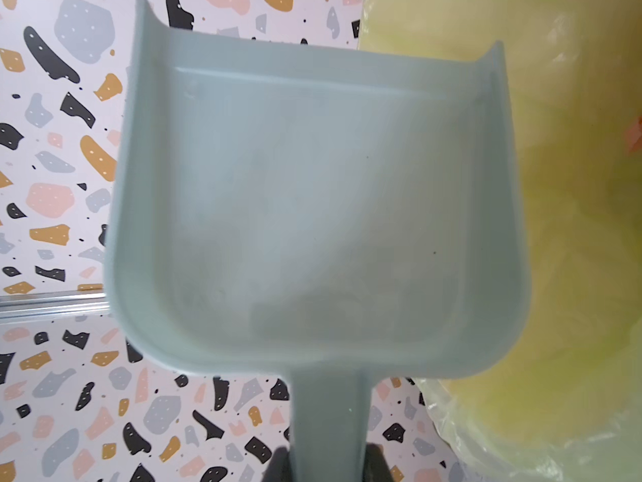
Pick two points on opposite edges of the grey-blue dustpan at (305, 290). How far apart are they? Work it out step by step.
Actual size ≈ 11.5 cm
Edge pixels: (104, 266), (526, 317)
Size in pixels = √((526 - 104)² + (317 - 266)²) = 425 px
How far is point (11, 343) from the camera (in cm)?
57.1
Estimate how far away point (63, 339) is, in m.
0.59
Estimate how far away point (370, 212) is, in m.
0.12
